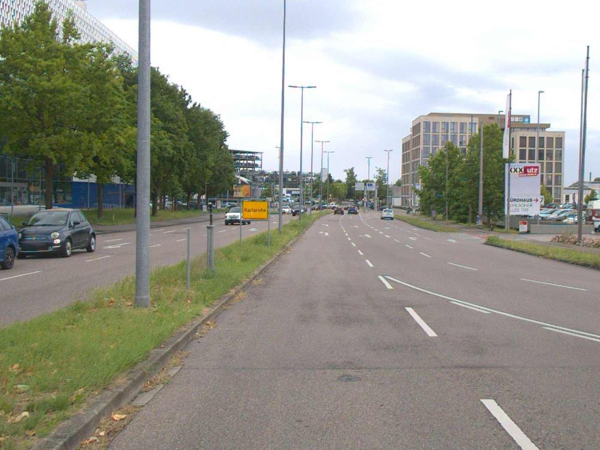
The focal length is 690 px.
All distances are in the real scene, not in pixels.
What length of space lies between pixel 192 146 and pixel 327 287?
5847 cm

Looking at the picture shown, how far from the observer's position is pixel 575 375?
6733mm

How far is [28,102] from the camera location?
46.7 m

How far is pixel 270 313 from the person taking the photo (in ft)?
35.6

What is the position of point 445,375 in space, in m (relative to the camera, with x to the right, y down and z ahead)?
(1.47, 1.44, 6.84)

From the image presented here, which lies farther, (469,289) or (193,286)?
(469,289)

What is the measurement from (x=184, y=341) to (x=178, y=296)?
208cm

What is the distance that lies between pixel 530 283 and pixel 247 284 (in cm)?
764

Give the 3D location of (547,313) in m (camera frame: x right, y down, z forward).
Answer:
(4.21, 1.44, 11.40)

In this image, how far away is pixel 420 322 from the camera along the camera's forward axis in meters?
10.0

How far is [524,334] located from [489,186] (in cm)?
5825

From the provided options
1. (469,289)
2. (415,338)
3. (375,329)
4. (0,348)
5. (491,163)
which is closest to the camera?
(0,348)

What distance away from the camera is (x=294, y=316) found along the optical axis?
1063cm

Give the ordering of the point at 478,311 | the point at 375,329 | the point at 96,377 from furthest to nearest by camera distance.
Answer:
the point at 478,311
the point at 375,329
the point at 96,377

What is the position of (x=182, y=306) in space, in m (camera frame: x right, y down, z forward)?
(-1.59, 1.06, 9.49)

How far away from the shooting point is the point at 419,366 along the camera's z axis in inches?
285

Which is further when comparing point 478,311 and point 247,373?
point 478,311

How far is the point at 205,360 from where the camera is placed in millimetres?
7483

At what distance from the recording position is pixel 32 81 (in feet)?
140

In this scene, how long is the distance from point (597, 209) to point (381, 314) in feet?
173

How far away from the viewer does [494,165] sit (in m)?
64.9

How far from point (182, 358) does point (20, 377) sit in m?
1.85

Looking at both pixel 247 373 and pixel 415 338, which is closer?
pixel 247 373
